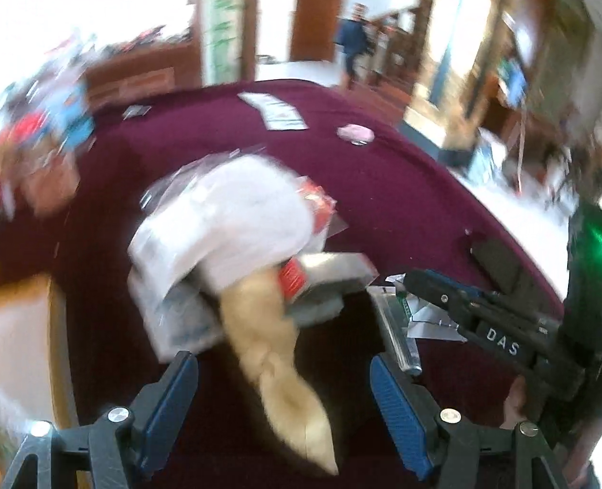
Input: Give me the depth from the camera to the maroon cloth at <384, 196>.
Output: It's 39.0 centimetres away.
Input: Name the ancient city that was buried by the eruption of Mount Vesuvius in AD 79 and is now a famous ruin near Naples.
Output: The city was Pompeii.
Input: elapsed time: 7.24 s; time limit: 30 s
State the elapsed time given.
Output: The elapsed time is 7.24 s.
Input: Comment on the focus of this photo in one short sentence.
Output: The photo is rather soft, with blur towards the edges and in the background.
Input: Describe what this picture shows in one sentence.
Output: A black gripper is held over a table covered in dark maroon cloth, with a heap of white and clear wrapping, a tan twisted item and some small packets on it, and a room in the background.
